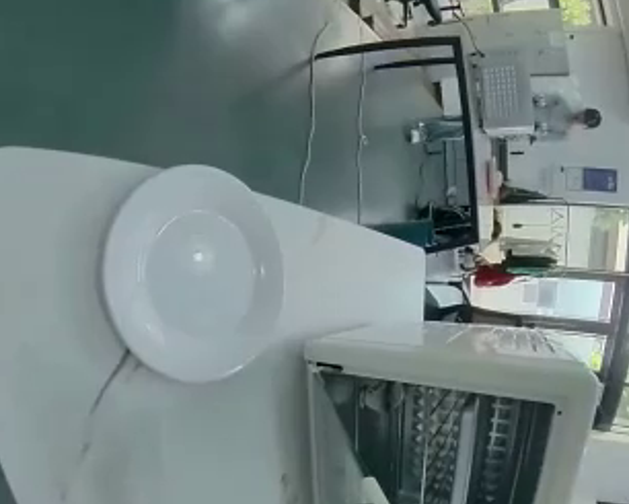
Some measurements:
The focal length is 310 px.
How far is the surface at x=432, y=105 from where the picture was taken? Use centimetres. Depth: 355.5cm.
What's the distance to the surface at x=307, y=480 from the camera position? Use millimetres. Estimated at 308mm.
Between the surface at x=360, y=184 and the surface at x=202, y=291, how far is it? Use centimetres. The distance is about 192.5cm.
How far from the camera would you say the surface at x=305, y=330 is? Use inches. About 13.4in from the camera.
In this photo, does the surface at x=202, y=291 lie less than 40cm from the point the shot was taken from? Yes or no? Yes
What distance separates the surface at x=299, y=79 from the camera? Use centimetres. It's roughly 164.0cm from the lens.
